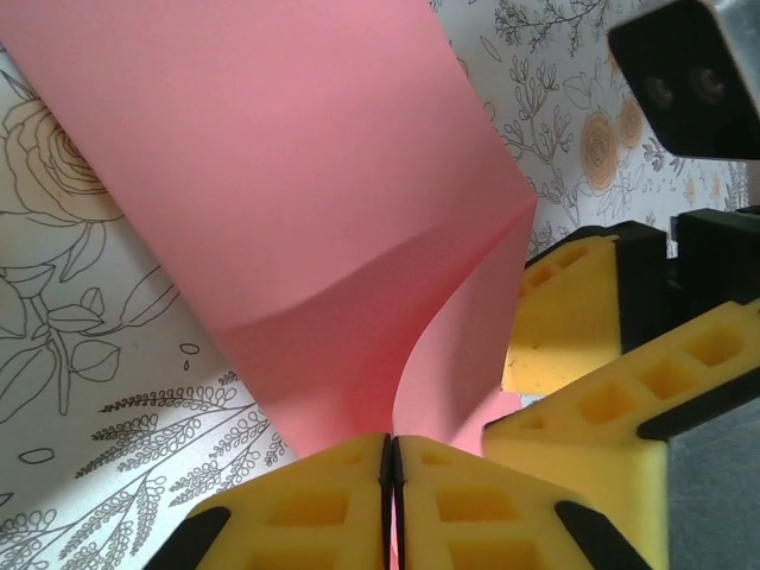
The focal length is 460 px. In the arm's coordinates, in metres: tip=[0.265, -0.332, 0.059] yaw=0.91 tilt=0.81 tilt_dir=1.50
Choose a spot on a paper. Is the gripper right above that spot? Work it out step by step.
Paper: pixel (323, 184)
Spot straight below the gripper: (293, 410)
Gap right in the picture ≈ 0.008 m
Gap up in the picture ≈ 0.061 m
Picture right, in the arm's axes = (cos(yaw), sin(yaw)) = (cos(0.91), sin(0.91)) = (0.614, 0.790)
Picture up, in the arm's axes = (-sin(yaw), cos(yaw)) = (-0.790, 0.614)
Move = gap right × picture right + gap up × picture up = 0.008 × (0.614, 0.790) + 0.061 × (-0.790, 0.614) = (-0.043, 0.044) m
New position = tip + move = (0.265, -0.332) + (-0.043, 0.044) = (0.222, -0.288) m
Length of the move = √((-0.043)² + 0.044²) = 0.062 m
Lined up (within 0.02 m)? 0.062 ≥ 0.02, so no
